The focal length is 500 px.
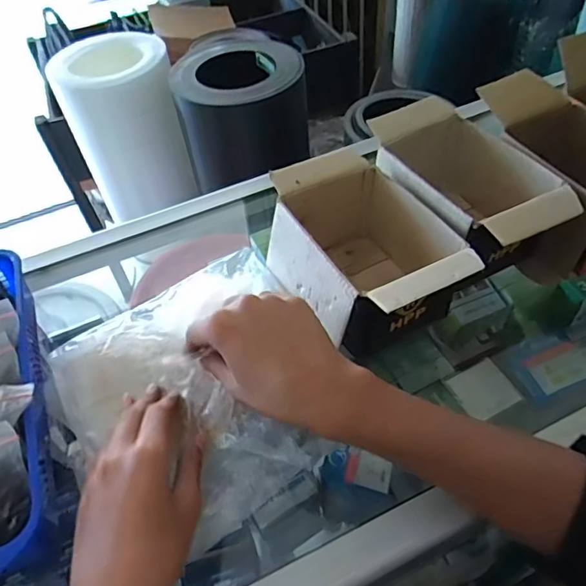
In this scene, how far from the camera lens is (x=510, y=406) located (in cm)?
50.2

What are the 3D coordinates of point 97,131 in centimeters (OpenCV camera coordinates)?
(-39.1, -32.3, 100.9)

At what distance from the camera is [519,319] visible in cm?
51.8

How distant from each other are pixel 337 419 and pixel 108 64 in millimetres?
954

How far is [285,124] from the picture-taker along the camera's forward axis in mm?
973

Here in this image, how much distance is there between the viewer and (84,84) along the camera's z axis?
3.114 feet

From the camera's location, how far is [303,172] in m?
0.409

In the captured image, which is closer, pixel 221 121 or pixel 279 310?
pixel 279 310

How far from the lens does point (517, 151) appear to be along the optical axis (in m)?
0.421

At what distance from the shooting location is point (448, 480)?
27.3 centimetres

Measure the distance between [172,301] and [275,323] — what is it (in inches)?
5.84

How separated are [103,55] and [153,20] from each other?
0.903m

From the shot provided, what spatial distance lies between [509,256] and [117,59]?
34.12 inches

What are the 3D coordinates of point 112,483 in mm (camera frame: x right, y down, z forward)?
(-98, 104, 273)

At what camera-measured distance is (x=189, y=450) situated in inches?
12.74

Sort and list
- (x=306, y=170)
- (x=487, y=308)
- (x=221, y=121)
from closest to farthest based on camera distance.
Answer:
(x=306, y=170)
(x=487, y=308)
(x=221, y=121)

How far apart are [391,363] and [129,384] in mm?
281

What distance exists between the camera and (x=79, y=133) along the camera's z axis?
1016 millimetres

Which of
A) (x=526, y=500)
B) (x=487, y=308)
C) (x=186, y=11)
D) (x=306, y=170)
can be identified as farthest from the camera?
(x=186, y=11)

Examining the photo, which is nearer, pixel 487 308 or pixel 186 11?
pixel 487 308

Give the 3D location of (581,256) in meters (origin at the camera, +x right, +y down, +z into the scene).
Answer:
(0.238, -0.030, 0.417)

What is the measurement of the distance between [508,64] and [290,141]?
0.663 meters

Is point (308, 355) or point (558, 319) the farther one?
point (558, 319)
